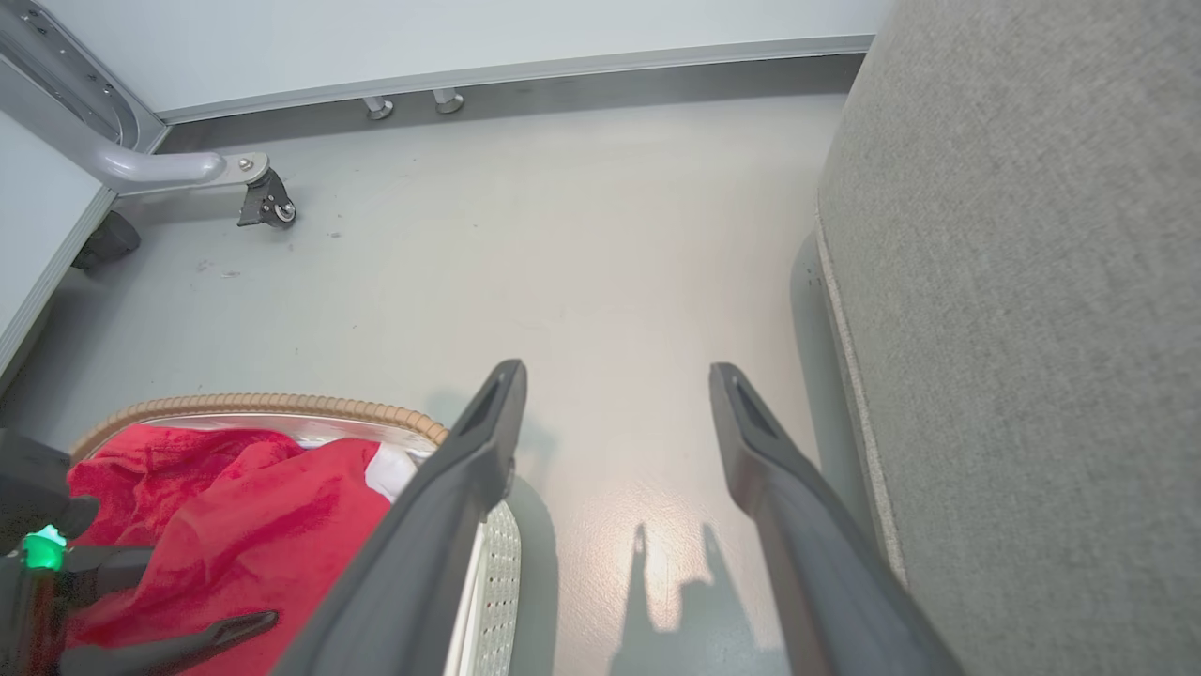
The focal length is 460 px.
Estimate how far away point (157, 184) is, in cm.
50.7
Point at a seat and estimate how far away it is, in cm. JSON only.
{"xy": [1032, 281], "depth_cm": 13.7}
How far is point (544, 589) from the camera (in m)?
0.341
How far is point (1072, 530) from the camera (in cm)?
12.1
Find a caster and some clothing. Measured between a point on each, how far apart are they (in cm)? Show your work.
Caster: pixel (267, 201), depth ≈ 51.5 cm
Clothing: pixel (235, 507), depth ≈ 23.5 cm
Gap in the image plane ≈ 30.8 cm
Depth gap = 51.5 - 23.5 = 28.0 cm
Distance = √(gap in the image plane² + depth gap²) = √(30.8² + 28.0²) = 41.6 cm
